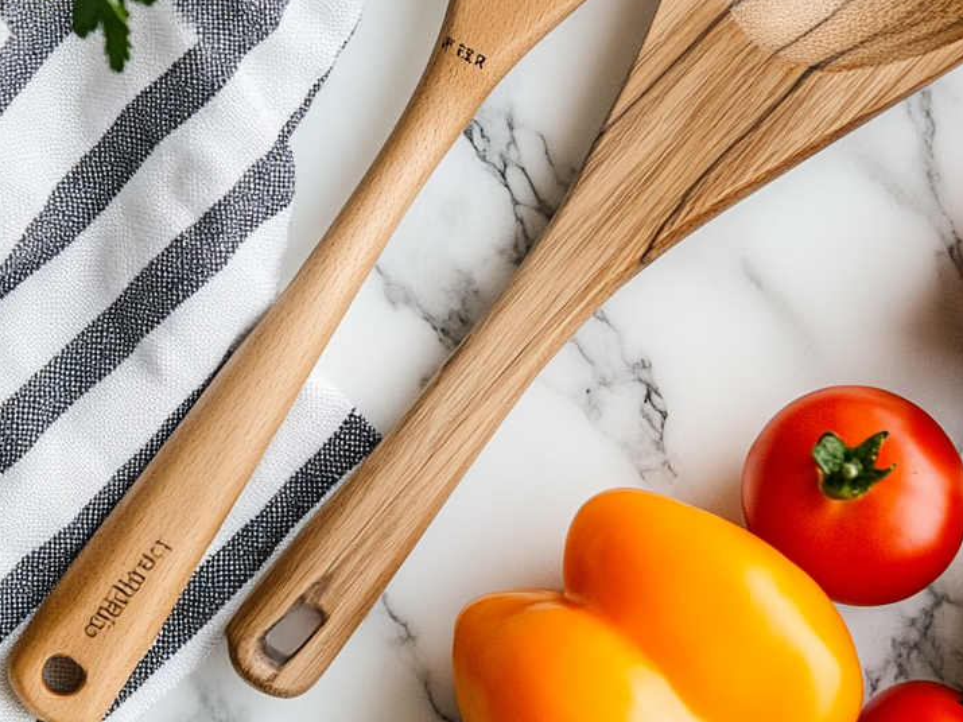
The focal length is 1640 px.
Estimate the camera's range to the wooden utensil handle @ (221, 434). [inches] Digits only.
15.9
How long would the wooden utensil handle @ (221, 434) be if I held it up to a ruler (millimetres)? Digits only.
191
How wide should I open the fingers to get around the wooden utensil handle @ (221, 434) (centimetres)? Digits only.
2.0
